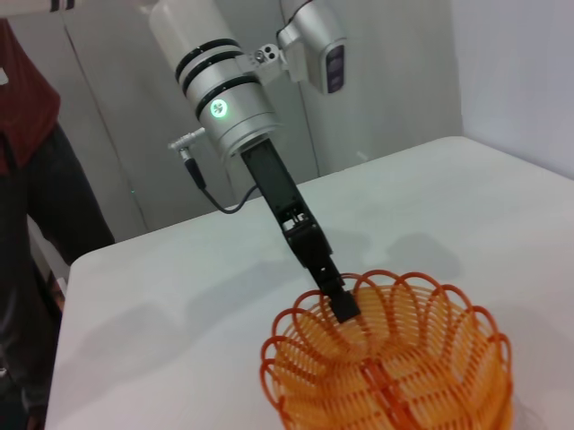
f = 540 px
What's the distance to the pale grey wall at 117,134 from the camera position?
A: 2.68 m
B: 1.70 m
Answer: B
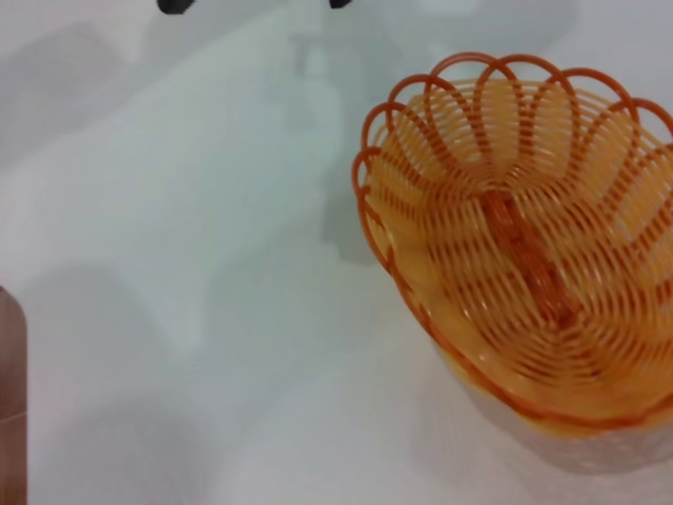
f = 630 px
What's the distance to the basket at 525,242 from the camera position?
A: 0.19 m
B: 0.28 m
C: 0.41 m
D: 0.13 m
Answer: B
